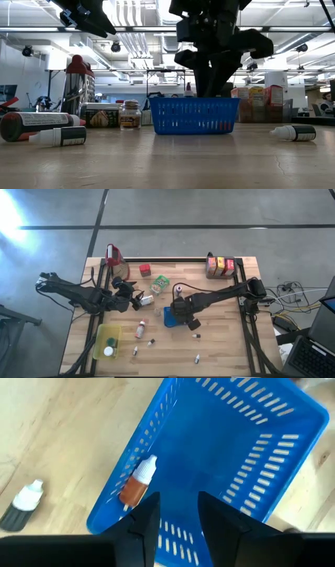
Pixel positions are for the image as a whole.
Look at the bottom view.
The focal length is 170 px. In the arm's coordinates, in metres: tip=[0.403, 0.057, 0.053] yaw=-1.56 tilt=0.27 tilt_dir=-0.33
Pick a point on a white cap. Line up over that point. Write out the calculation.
White cap: at (145, 470)
Spot straight below the gripper: (171, 483)
Error right in the picture ~ -0.026 m
Error up in the picture ~ 0.015 m
Picture right, in the arm's axes = (cos(yaw), sin(yaw)) = (cos(-1.56), sin(-1.56)) = (0.011, -1.000)
Picture up, in the arm's axes = (-sin(yaw), cos(yaw)) = (1.000, 0.011)
Move = error right * picture right + error up * picture up = -0.026 * (0.011, -1.000) + 0.015 * (1.000, 0.011) = (0.015, 0.026) m
Target = tip + move = (0.403, 0.057) + (0.015, 0.026) = (0.418, 0.083) m
Distance to move = sqrt(0.015**2 + 0.026**2) = 0.030 m
Lined up already (within 0.02 m)? 0.030 >= 0.02, so no
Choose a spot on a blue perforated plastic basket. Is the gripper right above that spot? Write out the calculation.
Blue perforated plastic basket: at (272, 446)
Spot straight below the gripper: (171, 483)
Error right in the picture ~ 0.087 m
Error up in the picture ~ 0.036 m
Picture right, in the arm's axes = (cos(yaw), sin(yaw)) = (cos(-1.56), sin(-1.56)) = (0.011, -1.000)
Picture up, in the arm's axes = (-sin(yaw), cos(yaw)) = (1.000, 0.011)
Move = error right * picture right + error up * picture up = 0.087 * (0.011, -1.000) + 0.036 * (1.000, 0.011) = (0.037, -0.087) m
Target = tip + move = (0.403, 0.057) + (0.037, -0.087) = (0.440, -0.030) m
Distance to move = sqrt(0.037**2 + (-0.087)**2) = 0.095 m
Lined up (within 0.02 m)? 0.095 >= 0.02, so no
